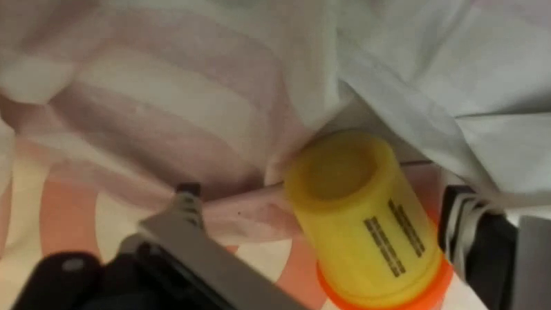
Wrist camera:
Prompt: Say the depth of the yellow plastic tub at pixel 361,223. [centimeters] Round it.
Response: 17

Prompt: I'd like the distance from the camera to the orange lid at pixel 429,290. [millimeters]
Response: 181

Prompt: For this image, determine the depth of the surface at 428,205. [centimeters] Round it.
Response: 19

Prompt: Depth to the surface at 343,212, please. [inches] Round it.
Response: 6

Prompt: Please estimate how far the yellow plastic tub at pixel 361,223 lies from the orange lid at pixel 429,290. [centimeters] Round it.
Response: 4

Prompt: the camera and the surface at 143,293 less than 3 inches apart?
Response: no

